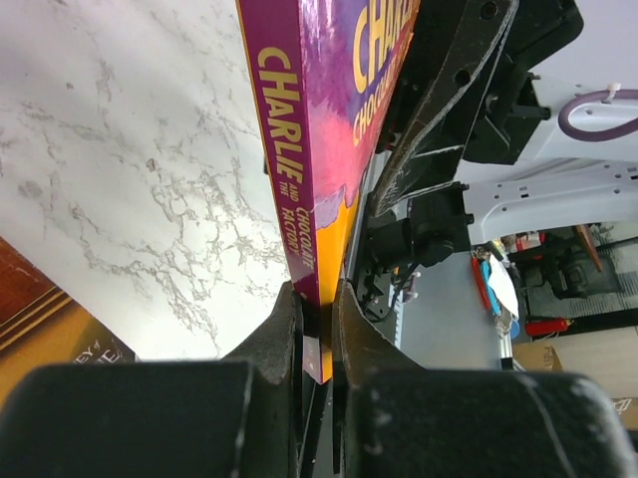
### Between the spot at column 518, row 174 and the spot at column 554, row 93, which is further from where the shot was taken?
spot at column 518, row 174

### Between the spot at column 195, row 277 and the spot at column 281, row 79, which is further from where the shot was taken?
spot at column 195, row 277

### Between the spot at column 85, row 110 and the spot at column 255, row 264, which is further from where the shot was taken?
spot at column 255, row 264

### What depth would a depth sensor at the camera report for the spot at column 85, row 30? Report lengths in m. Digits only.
0.328

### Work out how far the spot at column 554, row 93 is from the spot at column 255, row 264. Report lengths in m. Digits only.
0.311

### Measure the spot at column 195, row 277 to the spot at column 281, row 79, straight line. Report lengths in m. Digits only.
0.294

